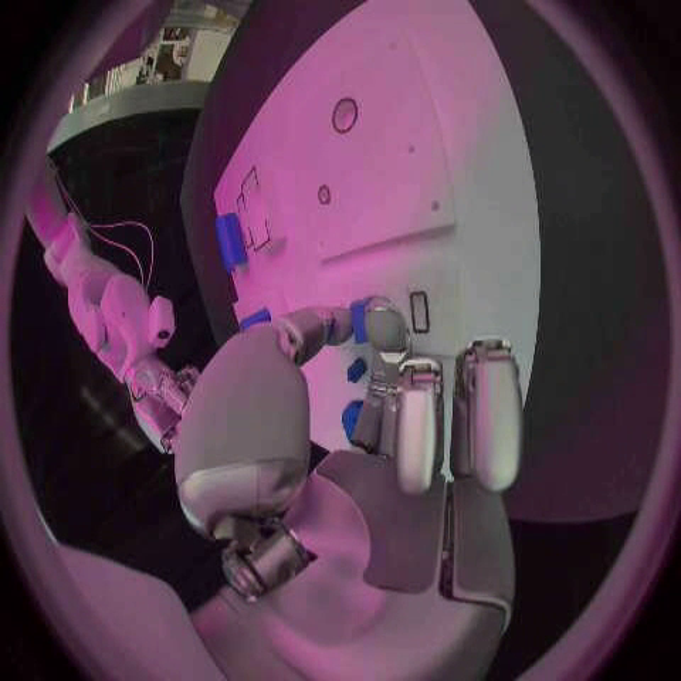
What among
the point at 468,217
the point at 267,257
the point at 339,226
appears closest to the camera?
the point at 468,217

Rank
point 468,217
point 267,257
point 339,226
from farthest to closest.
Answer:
point 267,257 → point 339,226 → point 468,217

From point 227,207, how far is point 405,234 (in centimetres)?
28.5

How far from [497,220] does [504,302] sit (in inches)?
1.57

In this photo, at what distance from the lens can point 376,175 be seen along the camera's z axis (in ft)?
0.36

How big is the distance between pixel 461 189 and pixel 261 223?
7.21 inches

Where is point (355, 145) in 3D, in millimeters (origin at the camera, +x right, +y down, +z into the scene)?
(8, -110, 111)

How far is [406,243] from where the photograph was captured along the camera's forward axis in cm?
11.9

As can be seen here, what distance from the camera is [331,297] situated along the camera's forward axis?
6.72 inches

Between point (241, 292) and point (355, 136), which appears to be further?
point (241, 292)

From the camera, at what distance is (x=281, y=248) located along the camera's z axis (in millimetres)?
195

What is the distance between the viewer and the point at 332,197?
13.6cm

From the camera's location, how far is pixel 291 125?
134mm

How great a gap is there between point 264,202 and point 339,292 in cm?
11.4

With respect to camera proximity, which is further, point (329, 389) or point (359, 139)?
point (329, 389)

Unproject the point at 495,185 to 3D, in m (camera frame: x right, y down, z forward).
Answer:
(0.087, -0.071, 0.077)

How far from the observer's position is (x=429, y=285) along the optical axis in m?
0.12

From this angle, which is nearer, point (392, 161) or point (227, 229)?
point (392, 161)

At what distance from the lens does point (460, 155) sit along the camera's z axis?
0.267 ft

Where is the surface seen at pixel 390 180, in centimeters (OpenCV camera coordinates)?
(3.0, -8.1, 10.7)

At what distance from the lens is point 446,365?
0.416 ft

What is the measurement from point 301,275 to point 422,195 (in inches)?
5.01

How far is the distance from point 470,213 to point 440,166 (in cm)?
2.8
